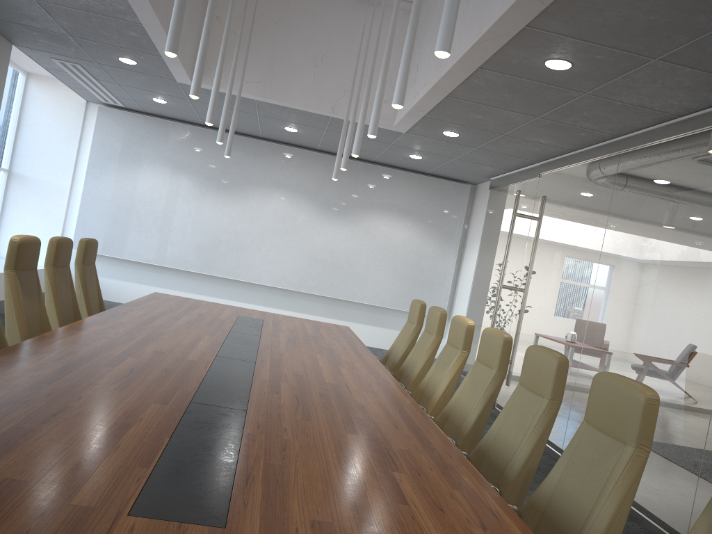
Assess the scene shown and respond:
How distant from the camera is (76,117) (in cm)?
1050

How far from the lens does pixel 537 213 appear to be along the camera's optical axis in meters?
8.32

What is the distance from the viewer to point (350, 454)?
255 cm

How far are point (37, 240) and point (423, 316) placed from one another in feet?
12.1

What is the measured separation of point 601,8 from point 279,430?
3.16 meters

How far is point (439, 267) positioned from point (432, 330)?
217 inches

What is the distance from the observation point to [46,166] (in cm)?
1046

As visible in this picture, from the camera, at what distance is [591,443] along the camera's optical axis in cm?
279

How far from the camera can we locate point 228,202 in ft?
35.1

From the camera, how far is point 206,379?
133 inches

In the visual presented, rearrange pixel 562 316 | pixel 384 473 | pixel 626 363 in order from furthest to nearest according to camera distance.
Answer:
1. pixel 562 316
2. pixel 626 363
3. pixel 384 473

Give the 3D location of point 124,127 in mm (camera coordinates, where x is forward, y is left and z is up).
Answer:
(10437, 3925, 2360)

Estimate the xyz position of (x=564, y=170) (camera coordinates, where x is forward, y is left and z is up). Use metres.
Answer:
(7.77, -2.62, 1.21)

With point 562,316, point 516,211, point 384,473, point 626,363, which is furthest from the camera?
point 516,211

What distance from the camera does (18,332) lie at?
14.5ft

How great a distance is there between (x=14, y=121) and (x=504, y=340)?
959 centimetres

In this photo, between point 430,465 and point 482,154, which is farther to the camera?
point 482,154

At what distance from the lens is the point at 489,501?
7.56 ft

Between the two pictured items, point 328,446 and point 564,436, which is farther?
point 564,436

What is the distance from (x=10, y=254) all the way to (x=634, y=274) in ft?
17.4

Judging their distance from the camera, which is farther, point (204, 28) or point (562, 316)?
point (562, 316)

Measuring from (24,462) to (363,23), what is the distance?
719cm

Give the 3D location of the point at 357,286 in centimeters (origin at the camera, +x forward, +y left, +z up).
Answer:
(1104, -3, -35)
